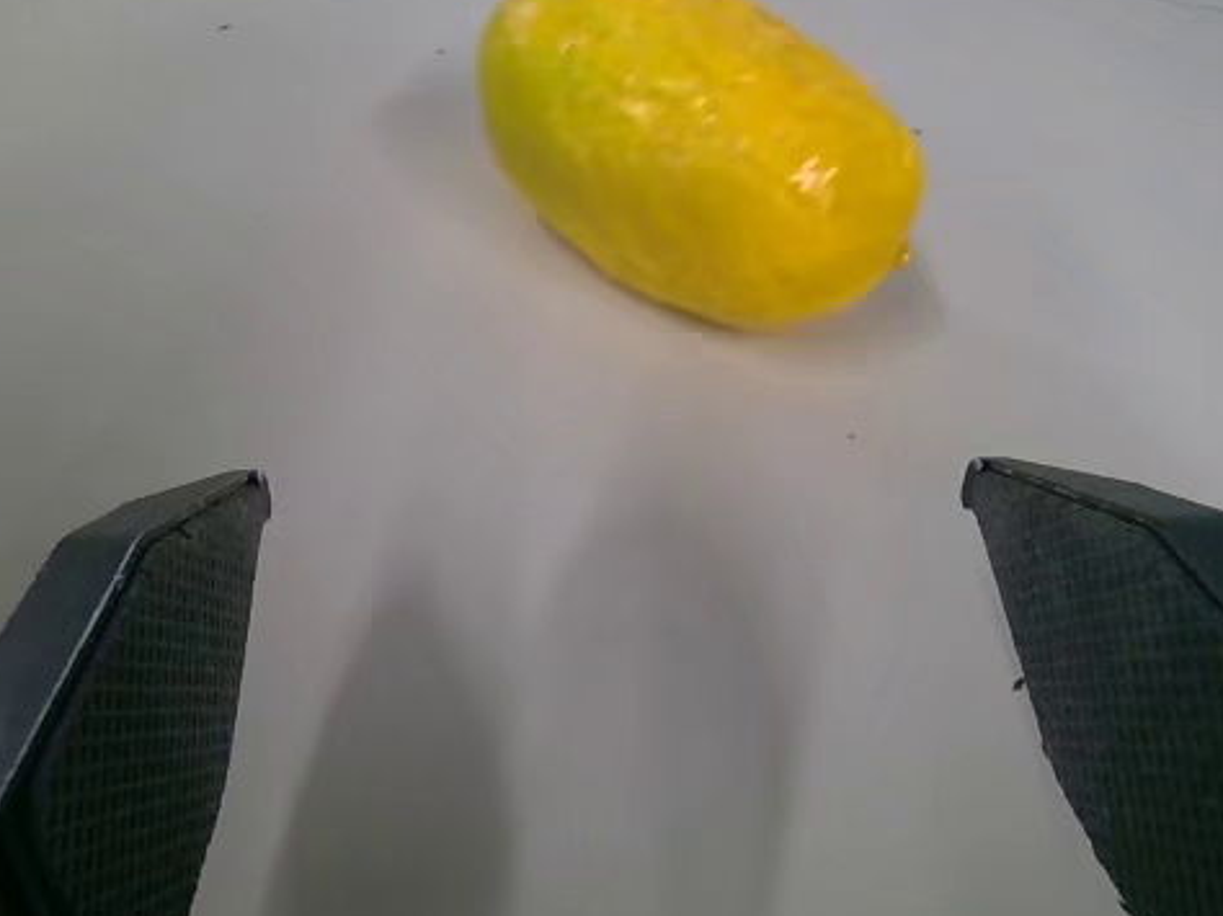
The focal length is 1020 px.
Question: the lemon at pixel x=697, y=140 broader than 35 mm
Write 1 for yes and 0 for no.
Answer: 1

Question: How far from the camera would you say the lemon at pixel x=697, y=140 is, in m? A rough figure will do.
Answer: 0.15 m

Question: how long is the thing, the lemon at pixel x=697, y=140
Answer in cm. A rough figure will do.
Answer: 8 cm

